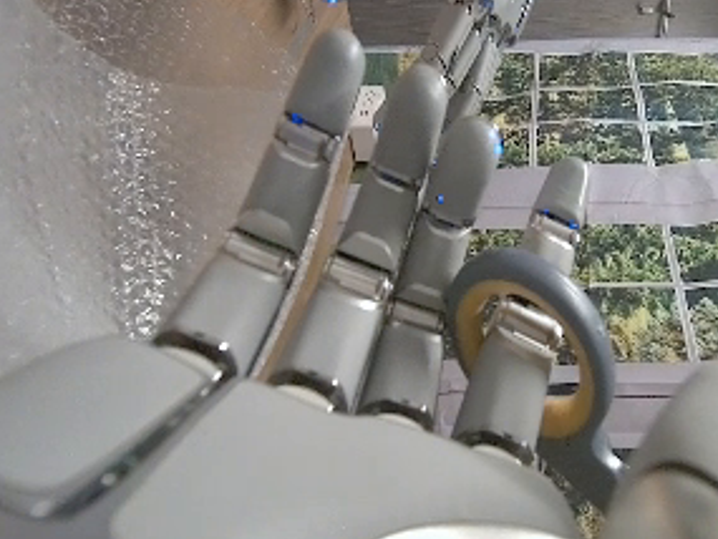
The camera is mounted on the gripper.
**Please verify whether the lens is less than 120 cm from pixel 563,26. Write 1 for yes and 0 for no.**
0

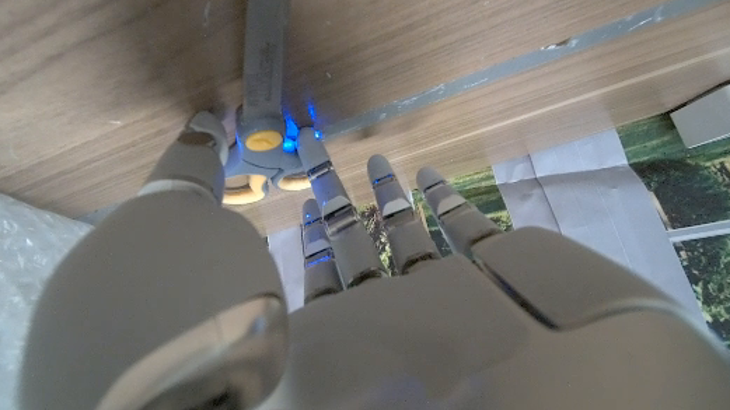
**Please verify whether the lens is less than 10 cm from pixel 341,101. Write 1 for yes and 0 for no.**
0

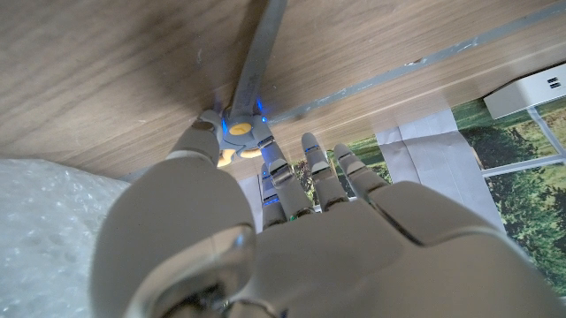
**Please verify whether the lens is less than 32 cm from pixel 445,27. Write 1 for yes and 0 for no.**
1

